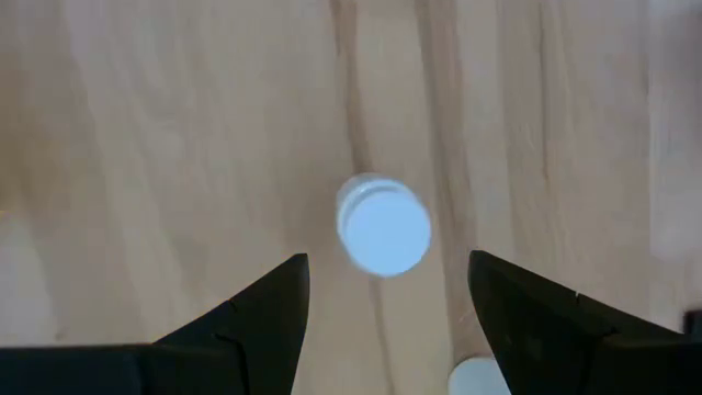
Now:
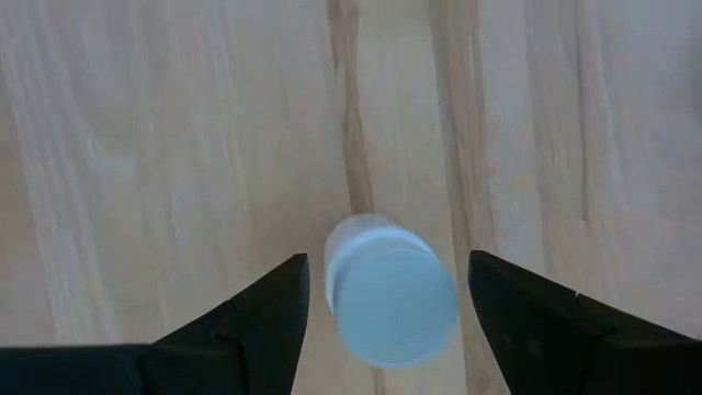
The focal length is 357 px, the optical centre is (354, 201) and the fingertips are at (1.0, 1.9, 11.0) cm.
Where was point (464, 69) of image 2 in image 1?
[444, 52]
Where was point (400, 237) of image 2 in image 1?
[392, 186]
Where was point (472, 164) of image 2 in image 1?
[451, 134]
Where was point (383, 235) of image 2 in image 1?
[379, 184]
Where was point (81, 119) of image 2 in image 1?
[137, 103]
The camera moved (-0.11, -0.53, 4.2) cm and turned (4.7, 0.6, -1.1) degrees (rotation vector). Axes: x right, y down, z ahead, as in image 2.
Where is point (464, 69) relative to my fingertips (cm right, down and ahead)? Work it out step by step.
Same point in image 1: (444, 52)
Lens distortion: small
Corrected for the turn = (444, 52) rotated by (-4.7, -0.6, 1.1) degrees = (440, 87)
Parallax in x = 440 - 464 = -24 px
Pixels from centre = 440 - 354 = 86 px
Depth = (focal length * move right - pixels from centre * move ahead) / parallax = (357 * (-0.11) - 86 * 4.2) / (-24) = (-39.27 - 361.2) / (-24) = -400.47 / (-24) = 16.7 cm
Right of the camera = (x - centre x) * depth / focal length = (464 - 354) * 16.7 / 357 = 5.1 cm
Down from the camera = (y - centre y) * depth / focal length = (69 - 201) * 16.7 / 357 = -6.2 cm
From the fingertips = (right, down, depth) - fingertips = (5.1, -6.2, 16.7) - (1.0, 1.9, 11.0) = (4.1, -8.1, 5.7) cm
Between the fingers? no
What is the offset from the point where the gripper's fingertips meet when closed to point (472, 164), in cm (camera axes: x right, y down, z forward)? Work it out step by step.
Same point in image 1: (451, 134)
Lens distortion: small
Corrected for the turn = (451, 134) rotated by (-4.7, -0.6, 1.1) degrees = (447, 166)
Parallax in x = 447 - 472 = -25 px
Pixels from centre = 447 - 354 = 93 px
Depth = (focal length * move right - pixels from centre * move ahead) / parallax = (357 * (-0.11) - 93 * 4.2) / (-25) = (-39.27 - 390.6) / (-25) = -429.87 / (-25) = 17.2 cm
Right of the camera = (x - centre x) * depth / focal length = (472 - 354) * 17.2 / 357 = 5.7 cm
Down from the camera = (y - centre y) * depth / focal length = (164 - 201) * 17.2 / 357 = -1.8 cm
From the fingertips = (right, down, depth) - fingertips = (5.7, -1.8, 17.2) - (1.0, 1.9, 11.0) = (4.7, -3.7, 6.2) cm
Between the fingers? no
